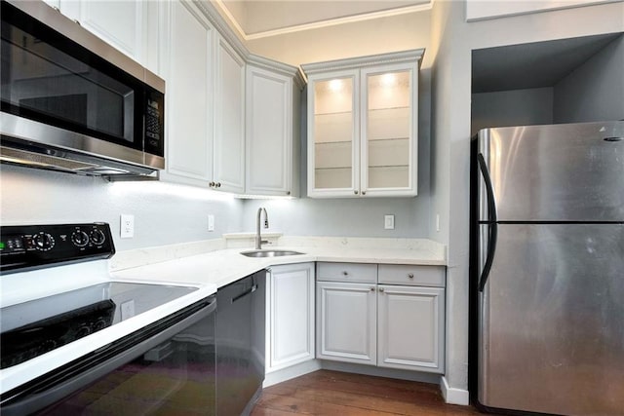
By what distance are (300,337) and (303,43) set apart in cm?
260

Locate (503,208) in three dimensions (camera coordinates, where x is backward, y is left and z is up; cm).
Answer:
(-168, -108, -1)

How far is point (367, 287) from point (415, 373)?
73cm

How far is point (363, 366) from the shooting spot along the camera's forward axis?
7.20 feet

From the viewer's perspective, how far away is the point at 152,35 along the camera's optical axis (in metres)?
1.42

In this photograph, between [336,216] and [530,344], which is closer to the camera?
[530,344]

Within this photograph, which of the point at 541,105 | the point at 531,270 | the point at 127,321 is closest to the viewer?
the point at 127,321

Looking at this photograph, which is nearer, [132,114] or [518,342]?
[132,114]

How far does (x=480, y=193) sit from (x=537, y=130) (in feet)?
1.47

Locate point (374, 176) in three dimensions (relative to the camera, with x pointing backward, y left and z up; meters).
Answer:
(-2.39, -0.51, 0.25)

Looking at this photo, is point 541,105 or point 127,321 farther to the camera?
point 541,105

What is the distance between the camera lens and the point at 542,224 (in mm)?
1641

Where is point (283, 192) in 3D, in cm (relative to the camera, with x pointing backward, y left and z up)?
(-249, 24, 13)

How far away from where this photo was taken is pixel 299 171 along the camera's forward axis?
8.98 ft

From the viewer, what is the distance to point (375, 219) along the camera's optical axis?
2623 mm

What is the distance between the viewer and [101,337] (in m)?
0.73

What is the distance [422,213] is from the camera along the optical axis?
8.23ft

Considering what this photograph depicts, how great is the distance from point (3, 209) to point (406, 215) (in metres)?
2.43

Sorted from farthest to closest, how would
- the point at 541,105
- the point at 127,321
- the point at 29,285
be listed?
the point at 541,105 > the point at 29,285 > the point at 127,321

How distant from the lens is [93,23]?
1.11 meters

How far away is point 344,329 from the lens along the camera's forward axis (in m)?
2.10

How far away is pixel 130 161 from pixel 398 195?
5.92 feet

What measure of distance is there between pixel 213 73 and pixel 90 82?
3.39ft
